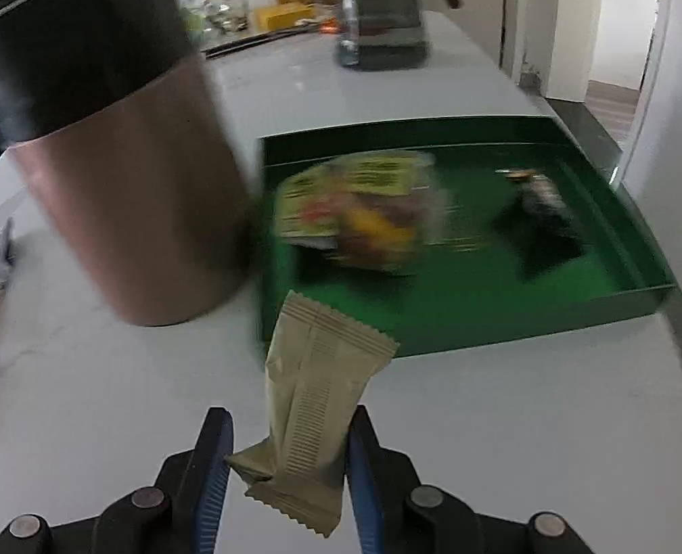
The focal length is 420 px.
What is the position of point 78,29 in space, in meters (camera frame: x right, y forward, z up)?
(-0.110, 0.133, 0.114)

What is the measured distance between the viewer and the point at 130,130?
17.9 cm

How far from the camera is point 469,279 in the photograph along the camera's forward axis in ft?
0.935

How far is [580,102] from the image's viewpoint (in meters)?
2.026

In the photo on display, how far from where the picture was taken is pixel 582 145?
1.731 m

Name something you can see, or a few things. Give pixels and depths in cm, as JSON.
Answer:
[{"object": "tan snack packet", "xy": [319, 400], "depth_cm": 10.5}, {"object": "yellow bag", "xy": [359, 210], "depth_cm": 26.2}]

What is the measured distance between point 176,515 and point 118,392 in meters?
0.217

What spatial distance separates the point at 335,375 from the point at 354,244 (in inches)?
6.69

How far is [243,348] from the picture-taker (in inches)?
10.37

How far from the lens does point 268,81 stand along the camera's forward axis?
52.4cm

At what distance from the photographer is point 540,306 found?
26.8cm

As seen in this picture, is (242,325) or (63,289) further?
(63,289)

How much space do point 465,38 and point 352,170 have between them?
525 millimetres

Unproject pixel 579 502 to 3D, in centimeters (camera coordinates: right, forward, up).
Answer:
(14.2, 18.4, -12.3)

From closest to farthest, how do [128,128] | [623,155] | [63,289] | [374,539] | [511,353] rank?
1. [374,539]
2. [128,128]
3. [511,353]
4. [63,289]
5. [623,155]

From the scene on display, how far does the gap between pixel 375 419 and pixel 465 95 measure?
0.409 m

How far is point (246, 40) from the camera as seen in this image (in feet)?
2.063
